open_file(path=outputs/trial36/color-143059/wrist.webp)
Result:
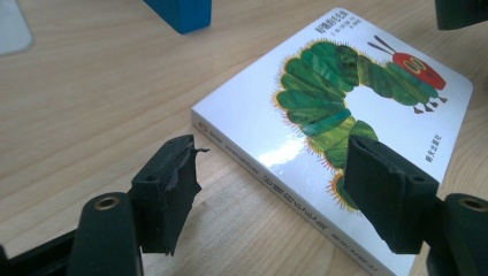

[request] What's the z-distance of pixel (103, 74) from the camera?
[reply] 16.0 centimetres.
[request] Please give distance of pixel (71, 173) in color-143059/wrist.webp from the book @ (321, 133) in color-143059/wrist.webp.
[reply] 13.5 centimetres.
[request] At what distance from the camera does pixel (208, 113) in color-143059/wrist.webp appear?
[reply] 14.0 centimetres.
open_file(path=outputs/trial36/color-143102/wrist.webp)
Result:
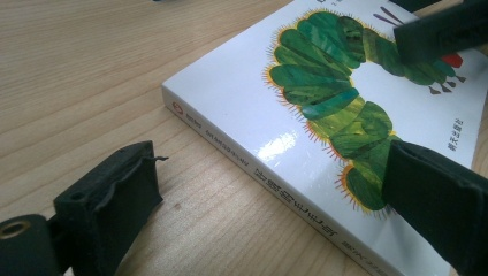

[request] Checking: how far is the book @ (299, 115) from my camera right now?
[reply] 11.4 centimetres.
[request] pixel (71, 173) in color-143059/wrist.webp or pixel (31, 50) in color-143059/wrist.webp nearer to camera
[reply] Pixel (71, 173) in color-143059/wrist.webp.
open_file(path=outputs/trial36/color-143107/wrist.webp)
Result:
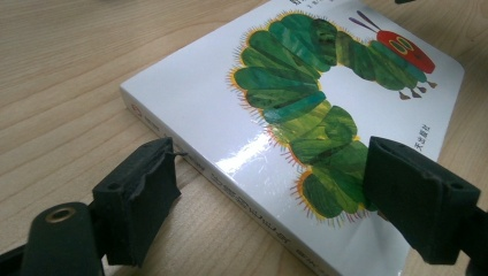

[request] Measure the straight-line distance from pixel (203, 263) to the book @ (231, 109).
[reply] 5.9 centimetres.
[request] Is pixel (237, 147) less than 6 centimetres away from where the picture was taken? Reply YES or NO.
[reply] NO.
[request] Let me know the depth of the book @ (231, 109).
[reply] 9.8 centimetres.
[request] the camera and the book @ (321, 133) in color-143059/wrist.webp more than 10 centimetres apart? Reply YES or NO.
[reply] YES.
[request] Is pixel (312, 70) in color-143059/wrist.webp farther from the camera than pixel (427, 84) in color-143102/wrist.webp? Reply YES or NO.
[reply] YES.
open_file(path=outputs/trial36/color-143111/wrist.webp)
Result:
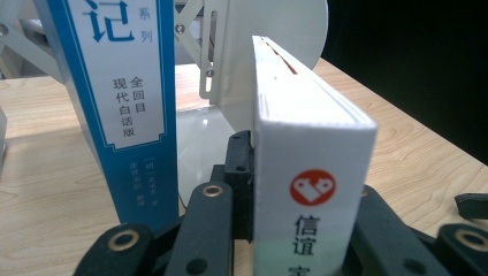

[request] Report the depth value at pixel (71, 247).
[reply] 17.2 centimetres.
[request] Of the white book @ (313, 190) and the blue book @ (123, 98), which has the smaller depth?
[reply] The white book.
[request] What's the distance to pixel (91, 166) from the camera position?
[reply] 22.2 centimetres.
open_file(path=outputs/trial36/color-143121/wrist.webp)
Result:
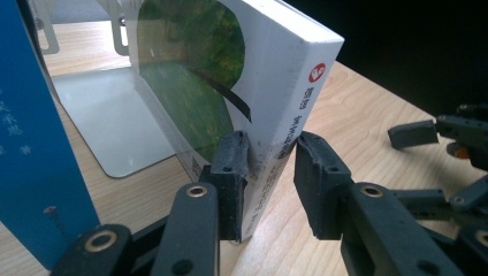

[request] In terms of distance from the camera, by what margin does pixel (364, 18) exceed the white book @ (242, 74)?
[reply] 73.7 centimetres.
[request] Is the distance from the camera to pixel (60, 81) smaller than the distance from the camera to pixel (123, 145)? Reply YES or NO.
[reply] NO.
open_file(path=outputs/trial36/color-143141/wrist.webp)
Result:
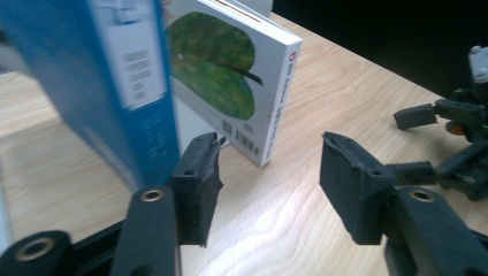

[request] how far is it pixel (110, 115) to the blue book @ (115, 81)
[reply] 2.5 centimetres.
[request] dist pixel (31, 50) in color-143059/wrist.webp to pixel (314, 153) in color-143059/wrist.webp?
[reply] 19.0 centimetres.
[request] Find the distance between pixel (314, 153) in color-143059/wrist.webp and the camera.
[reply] 13.6 centimetres.
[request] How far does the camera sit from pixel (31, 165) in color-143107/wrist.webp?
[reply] 9.8 centimetres.
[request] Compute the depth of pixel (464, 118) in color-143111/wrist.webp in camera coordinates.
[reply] 83.3 centimetres.
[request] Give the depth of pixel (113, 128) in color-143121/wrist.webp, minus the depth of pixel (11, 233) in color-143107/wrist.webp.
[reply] 11.2 centimetres.
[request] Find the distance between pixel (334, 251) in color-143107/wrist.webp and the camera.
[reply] 8.1 centimetres.
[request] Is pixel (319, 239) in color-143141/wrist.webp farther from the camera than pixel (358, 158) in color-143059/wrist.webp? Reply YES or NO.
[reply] YES.
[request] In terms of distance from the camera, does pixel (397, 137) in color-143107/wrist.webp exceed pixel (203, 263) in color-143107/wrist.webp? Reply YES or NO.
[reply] YES.
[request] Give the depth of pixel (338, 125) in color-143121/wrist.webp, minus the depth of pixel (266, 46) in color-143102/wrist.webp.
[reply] 13.7 centimetres.
